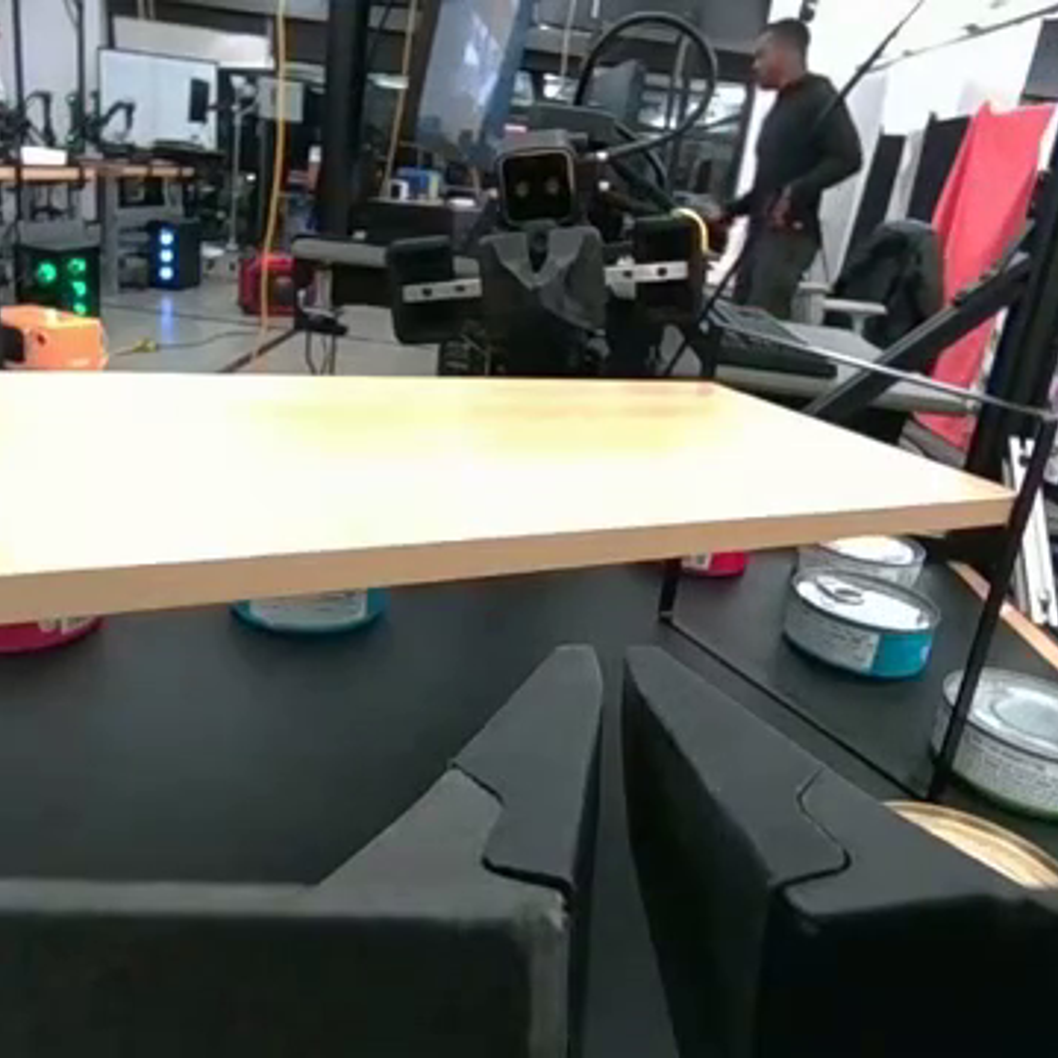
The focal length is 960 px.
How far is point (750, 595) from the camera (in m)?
0.63
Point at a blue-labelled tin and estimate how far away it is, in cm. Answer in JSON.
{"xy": [856, 618], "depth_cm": 54.2}
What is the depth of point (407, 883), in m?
0.06
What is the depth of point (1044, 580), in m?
0.67
